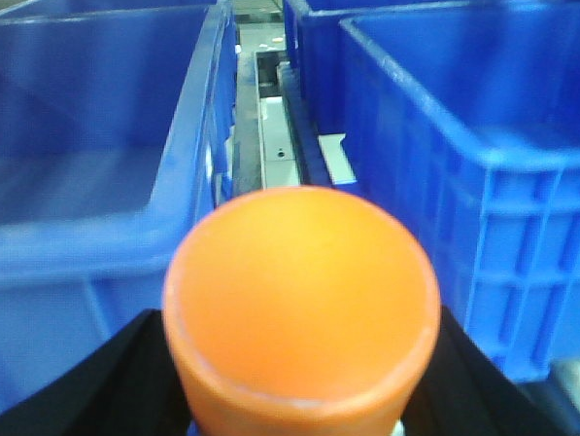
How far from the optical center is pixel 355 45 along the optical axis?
0.496 metres

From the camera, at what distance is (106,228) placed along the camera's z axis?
20.2 cm

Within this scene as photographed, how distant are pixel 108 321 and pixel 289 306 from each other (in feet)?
0.548

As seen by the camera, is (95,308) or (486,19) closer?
(95,308)

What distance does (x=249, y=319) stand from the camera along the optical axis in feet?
0.258

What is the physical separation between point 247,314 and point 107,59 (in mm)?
592

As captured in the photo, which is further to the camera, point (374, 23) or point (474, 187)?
point (374, 23)

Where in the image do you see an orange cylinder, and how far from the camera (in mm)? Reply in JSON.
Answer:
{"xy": [301, 291], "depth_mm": 82}

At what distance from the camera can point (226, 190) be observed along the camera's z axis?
0.463 metres

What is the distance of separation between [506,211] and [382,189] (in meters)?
0.199

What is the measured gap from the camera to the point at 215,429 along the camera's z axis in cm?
8.2

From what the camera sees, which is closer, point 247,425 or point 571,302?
point 247,425

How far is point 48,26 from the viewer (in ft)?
1.857

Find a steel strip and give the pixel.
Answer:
(276, 135)

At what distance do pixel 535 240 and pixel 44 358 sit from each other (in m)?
0.258

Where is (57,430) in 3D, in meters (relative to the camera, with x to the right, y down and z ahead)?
(-0.031, 0.029, 0.066)

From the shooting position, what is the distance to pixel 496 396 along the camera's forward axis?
79 mm

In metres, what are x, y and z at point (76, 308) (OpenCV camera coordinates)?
(-0.095, 0.040, 0.218)

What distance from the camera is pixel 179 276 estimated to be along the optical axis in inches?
3.39
